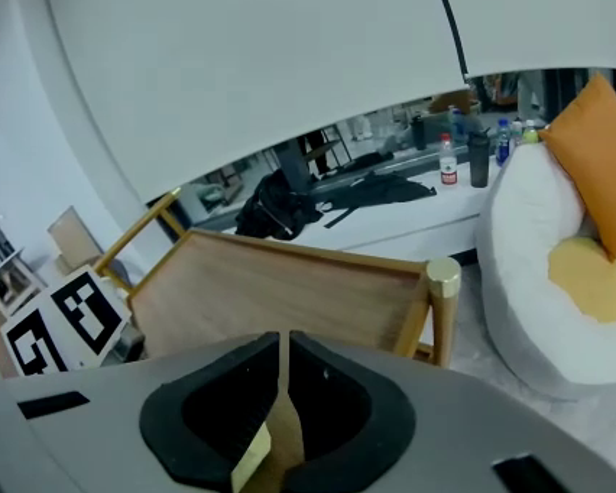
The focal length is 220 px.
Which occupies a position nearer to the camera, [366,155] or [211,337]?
[211,337]

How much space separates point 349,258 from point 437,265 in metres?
0.109

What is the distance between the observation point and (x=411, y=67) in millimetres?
639

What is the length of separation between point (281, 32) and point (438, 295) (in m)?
0.937

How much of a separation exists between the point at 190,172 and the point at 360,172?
2.830 ft

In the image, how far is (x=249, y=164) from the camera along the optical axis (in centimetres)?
405.4

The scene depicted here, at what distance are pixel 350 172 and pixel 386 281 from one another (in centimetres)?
101.7

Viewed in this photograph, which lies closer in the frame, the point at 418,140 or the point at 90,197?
the point at 90,197

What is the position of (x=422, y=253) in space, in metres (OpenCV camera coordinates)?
(0.507, 0.037, 0.923)

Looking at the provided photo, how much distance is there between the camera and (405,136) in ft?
3.981

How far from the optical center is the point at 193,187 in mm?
1558

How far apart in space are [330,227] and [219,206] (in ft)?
4.443

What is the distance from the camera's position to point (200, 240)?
1.742ft

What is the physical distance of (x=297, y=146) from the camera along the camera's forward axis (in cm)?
96.6

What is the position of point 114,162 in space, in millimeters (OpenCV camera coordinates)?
(-1070, -456, 889)

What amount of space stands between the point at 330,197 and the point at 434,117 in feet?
2.889

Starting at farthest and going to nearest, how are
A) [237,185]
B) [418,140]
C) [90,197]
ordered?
[237,185]
[418,140]
[90,197]

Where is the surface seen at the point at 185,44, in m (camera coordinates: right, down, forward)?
(-0.473, -0.813, 0.581)

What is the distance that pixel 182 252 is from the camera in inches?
21.10

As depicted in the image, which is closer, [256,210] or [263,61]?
[263,61]

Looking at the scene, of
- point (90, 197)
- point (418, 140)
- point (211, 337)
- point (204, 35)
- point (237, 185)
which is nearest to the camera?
point (211, 337)

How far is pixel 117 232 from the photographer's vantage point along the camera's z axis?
93.8 centimetres

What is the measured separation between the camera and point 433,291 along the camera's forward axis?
16.5 centimetres
